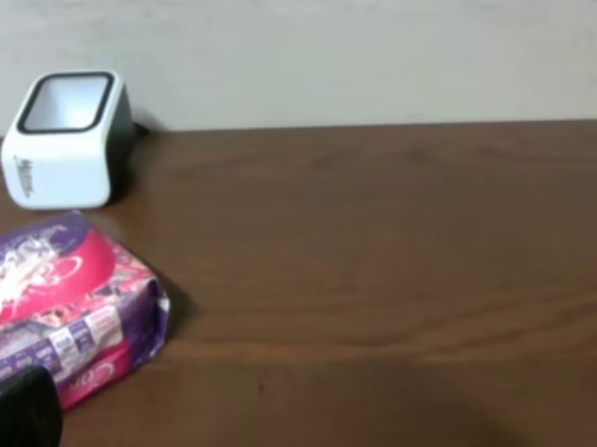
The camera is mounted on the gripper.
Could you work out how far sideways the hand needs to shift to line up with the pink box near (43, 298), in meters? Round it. 0.15m to the left
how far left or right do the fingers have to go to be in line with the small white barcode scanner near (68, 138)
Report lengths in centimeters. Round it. 21cm to the left
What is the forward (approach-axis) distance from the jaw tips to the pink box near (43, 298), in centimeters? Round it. 17cm
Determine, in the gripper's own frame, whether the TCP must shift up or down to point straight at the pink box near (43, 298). down
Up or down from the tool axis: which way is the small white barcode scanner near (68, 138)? down
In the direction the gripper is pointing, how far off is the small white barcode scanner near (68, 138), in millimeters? 355mm
